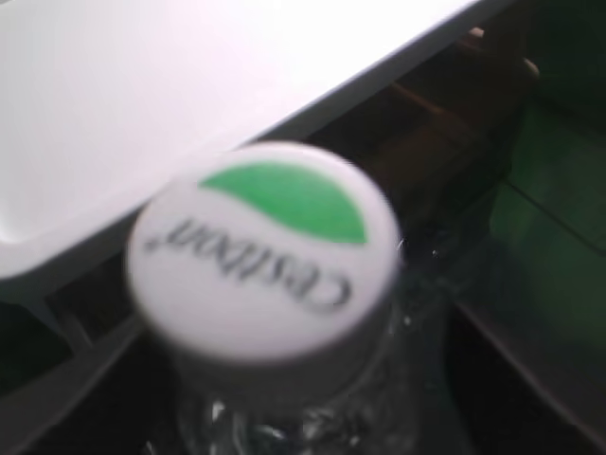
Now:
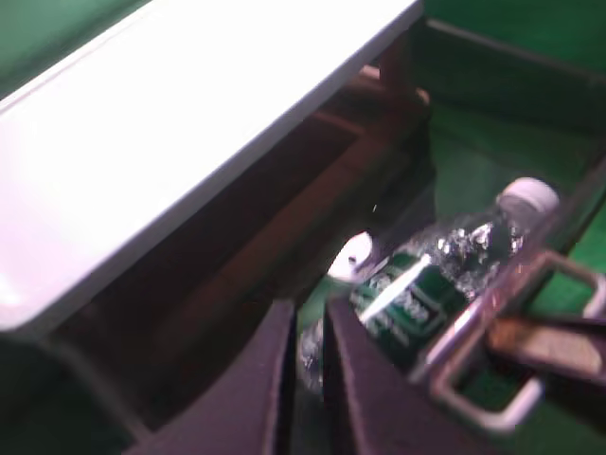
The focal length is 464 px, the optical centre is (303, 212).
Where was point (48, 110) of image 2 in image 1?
out of view
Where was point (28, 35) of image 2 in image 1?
out of view
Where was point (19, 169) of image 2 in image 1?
[72, 41]
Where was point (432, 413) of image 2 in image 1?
on the gripper
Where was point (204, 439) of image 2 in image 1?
on the gripper
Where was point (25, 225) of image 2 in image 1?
[82, 105]
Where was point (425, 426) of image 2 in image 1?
on the gripper
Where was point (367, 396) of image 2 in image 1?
on the gripper
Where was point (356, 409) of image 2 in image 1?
on the gripper
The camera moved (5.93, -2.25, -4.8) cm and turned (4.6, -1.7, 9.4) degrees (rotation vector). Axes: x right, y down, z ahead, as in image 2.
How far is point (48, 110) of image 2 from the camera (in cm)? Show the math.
In image 1: out of view, so can't triangulate
Estimated depth ≈ 35.5 cm
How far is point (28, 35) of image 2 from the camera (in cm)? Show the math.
In image 1: out of view, so can't triangulate
Estimated depth ≈ 36.8 cm
